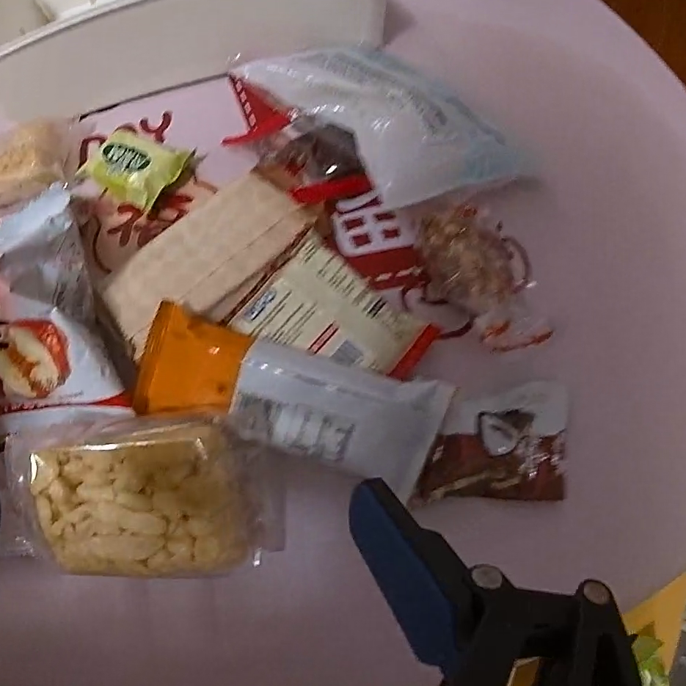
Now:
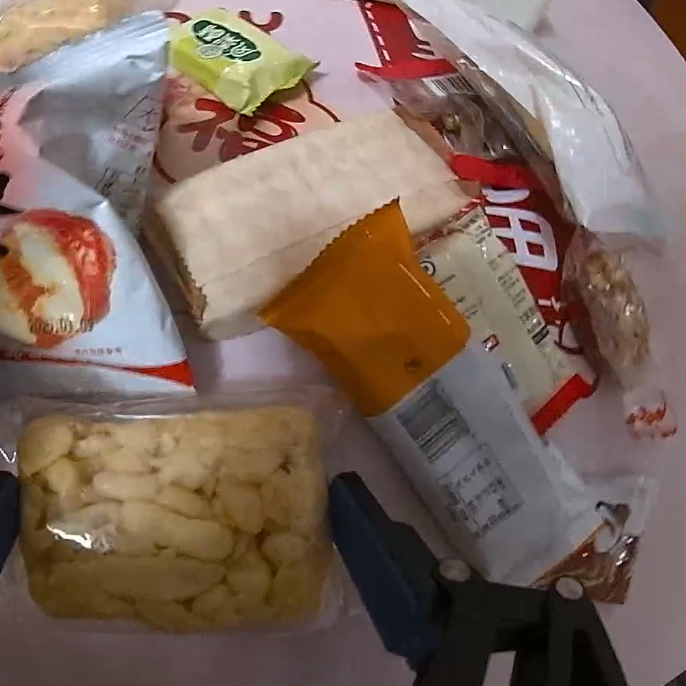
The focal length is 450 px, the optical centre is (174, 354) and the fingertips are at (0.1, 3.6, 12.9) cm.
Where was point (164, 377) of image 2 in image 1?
[113, 405]
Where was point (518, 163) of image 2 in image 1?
[356, 172]
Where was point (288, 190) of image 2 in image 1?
[176, 259]
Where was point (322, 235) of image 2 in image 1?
[200, 285]
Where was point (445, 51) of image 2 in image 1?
[283, 105]
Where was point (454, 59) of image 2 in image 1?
[290, 109]
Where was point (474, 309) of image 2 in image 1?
[312, 311]
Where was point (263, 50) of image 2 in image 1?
[151, 157]
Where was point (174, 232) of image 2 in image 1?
[111, 307]
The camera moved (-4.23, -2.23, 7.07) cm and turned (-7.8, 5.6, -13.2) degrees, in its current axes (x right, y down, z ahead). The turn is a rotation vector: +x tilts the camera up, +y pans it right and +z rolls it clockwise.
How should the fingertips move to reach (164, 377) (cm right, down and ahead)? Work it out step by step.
Match in image 1: (113, 405)
Lens distortion: small
Corrected for the turn = (113, 405) rotated by (7.8, -5.6, 13.2) degrees = (65, 324)
Disparity in x = 65 - 164 = -99 px
Pixels from centre = 65 - 174 = -109 px
Depth = (focal length · move right - pixels from centre · move ahead) / disparity = (450 · (-4.23) - (-109) · 7.07) / (-99) = (-1903.5 - (-770.63)) / (-99) = -1132.87 / (-99) = 11.4 cm
Right of the camera = (x - centre x) · depth / focal length = (164 - 174) · 11.4 / 450 = -0.3 cm
Down from the camera = (y - centre y) · depth / focal length = (377 - 354) · 11.4 / 450 = 0.6 cm
From the fingertips = (right, down, depth) - fingertips = (-0.3, 0.6, 11.4) - (0.1, 3.6, 12.9) = (-0.4, -3.0, -1.5) cm
Between the fingers? no
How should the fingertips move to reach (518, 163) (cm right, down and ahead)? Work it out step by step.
Match in image 1: (356, 172)
Lens distortion: too large to triangulate
Depth by eye ≈ 12.6 cm
Right of the camera ≈ 13.5 cm
Down from the camera ≈ -7.5 cm
From the fingertips = (right, down, depth) - fingertips = (13.5, -7.5, 12.6) - (0.1, 3.6, 12.9) = (13.4, -11.1, -0.3) cm
Between the fingers? no
